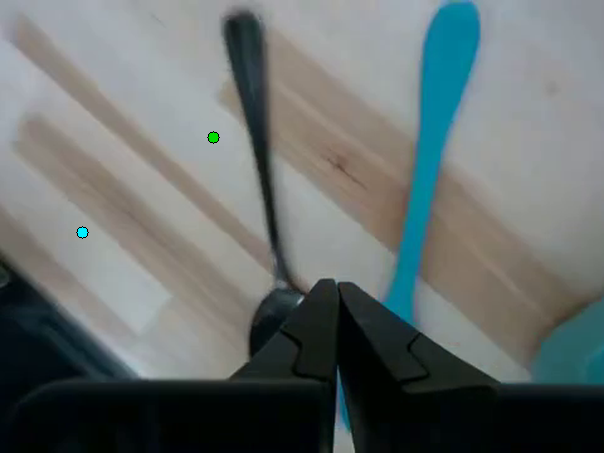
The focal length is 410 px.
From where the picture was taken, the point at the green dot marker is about 7.1 inches away.
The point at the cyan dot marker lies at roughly 8.1 inches from the camera.
